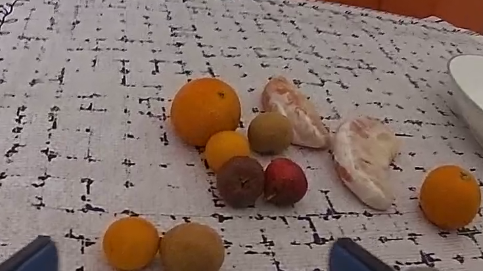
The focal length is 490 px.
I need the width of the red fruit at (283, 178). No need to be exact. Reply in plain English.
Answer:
Close to 1 inch.
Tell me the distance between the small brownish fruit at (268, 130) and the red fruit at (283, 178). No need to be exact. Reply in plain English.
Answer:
Estimated: 2 inches.
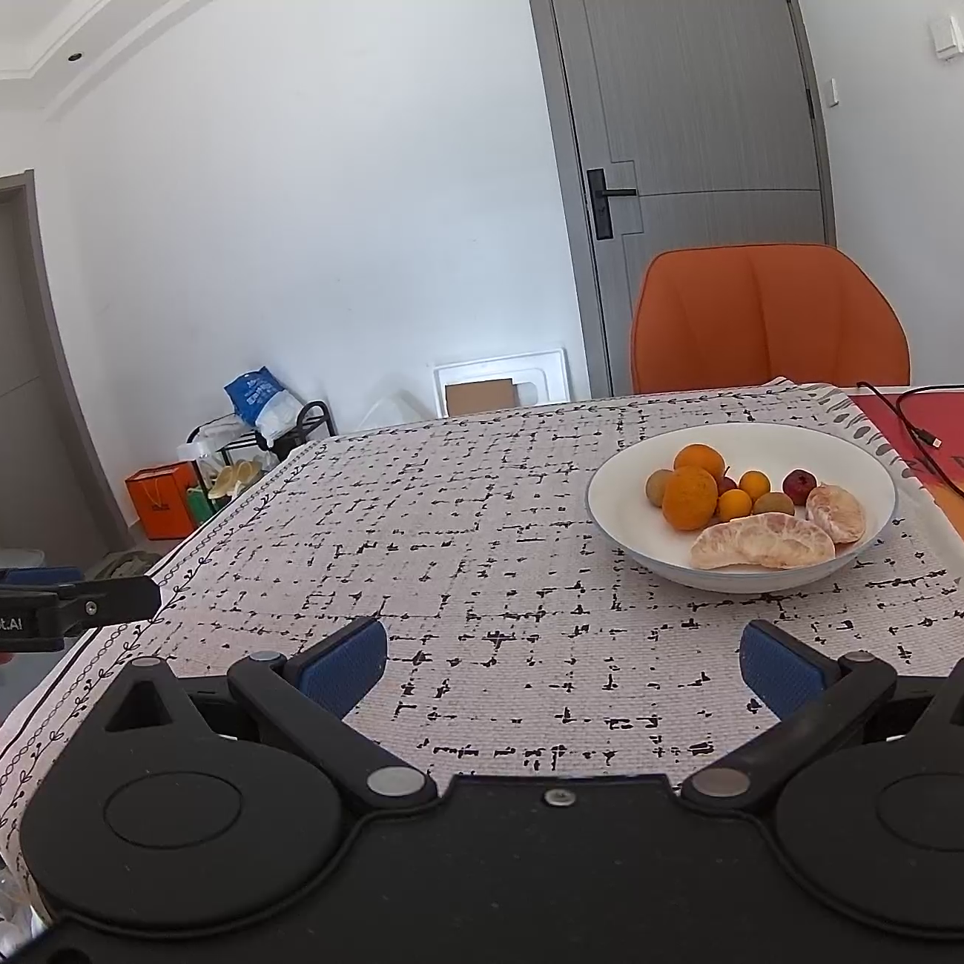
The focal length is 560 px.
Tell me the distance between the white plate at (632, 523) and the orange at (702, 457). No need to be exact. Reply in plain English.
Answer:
Estimated: 3 inches.
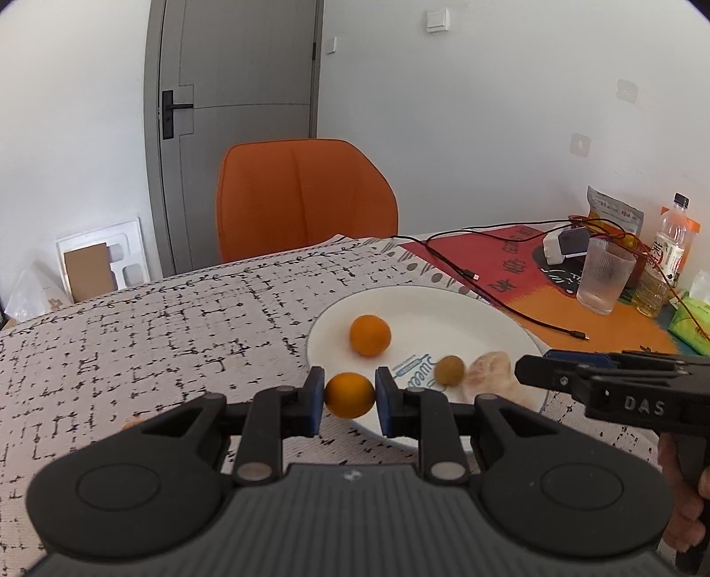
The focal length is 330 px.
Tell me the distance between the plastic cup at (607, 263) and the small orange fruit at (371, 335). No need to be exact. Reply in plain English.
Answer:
Estimated: 15 inches.
